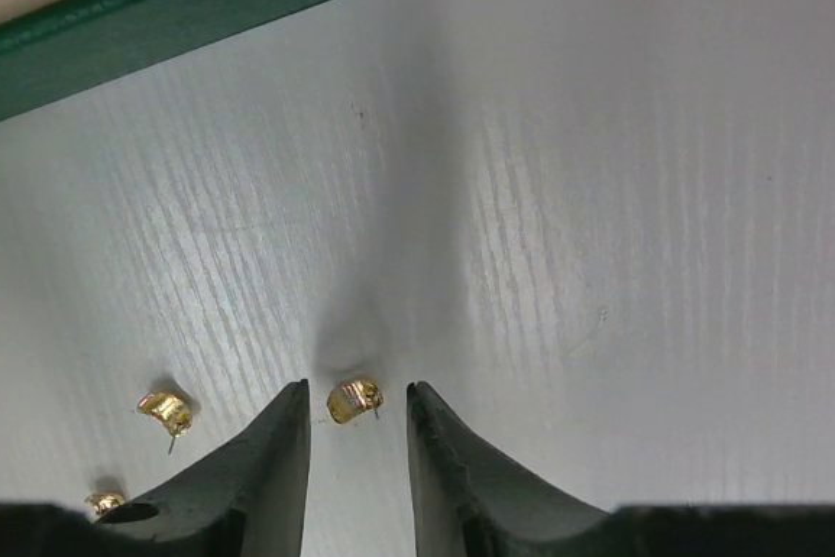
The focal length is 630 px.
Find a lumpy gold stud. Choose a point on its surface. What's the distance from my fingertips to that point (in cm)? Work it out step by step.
Where the fingertips would meet: pixel (356, 394), depth ≈ 15.0 cm
Lumpy gold stud: pixel (353, 401), depth ≈ 16.3 cm
Forward = object depth − fingertip depth = 16.3 − 15.0 = 1.3 cm
Right of the fingertips ≈ -0.1 cm
Down from the fingertips ≈ 0.4 cm
Distance = √(forward² + right² + down²) = √(1.3² + (-0.1)² + 0.4²) = 1.4 cm
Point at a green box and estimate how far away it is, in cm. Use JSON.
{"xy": [86, 39], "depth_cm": 9.3}
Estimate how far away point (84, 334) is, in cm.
16.2
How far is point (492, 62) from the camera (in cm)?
13.4
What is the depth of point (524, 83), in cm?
13.5
